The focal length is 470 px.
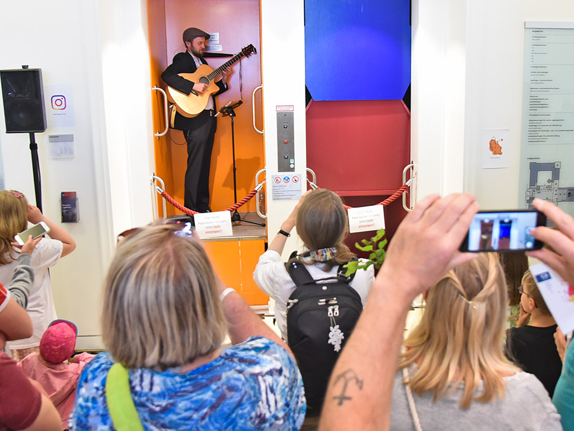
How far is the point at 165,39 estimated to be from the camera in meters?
5.11

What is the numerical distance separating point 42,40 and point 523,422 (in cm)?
402

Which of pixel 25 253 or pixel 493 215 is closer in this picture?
pixel 493 215

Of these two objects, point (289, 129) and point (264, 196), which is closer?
point (289, 129)

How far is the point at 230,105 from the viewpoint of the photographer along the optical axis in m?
4.81

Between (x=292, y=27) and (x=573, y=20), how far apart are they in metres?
2.34

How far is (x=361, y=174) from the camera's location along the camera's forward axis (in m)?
4.71

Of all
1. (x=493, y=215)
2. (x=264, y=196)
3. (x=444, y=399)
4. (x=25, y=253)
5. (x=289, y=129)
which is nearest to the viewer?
(x=493, y=215)

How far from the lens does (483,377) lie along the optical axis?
43.3 inches

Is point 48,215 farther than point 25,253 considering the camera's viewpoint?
Yes

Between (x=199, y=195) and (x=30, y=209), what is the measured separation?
2.38 meters

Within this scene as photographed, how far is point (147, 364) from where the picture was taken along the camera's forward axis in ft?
3.03

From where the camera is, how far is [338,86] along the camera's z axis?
14.6 feet

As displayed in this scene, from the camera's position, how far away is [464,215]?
0.59m

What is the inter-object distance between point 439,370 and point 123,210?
351 centimetres

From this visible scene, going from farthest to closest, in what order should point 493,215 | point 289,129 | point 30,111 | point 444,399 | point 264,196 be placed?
point 264,196, point 289,129, point 30,111, point 444,399, point 493,215

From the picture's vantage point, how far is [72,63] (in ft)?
12.2

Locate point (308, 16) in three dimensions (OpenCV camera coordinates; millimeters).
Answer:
(199, -1822, 4312)

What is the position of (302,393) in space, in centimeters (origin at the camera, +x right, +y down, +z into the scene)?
(4, 40, 105)

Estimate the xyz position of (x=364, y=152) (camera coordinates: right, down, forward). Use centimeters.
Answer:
(77, -62, 466)

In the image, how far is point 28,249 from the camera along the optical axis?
7.30ft

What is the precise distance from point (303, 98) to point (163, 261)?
339 cm

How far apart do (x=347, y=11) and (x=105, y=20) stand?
213 centimetres
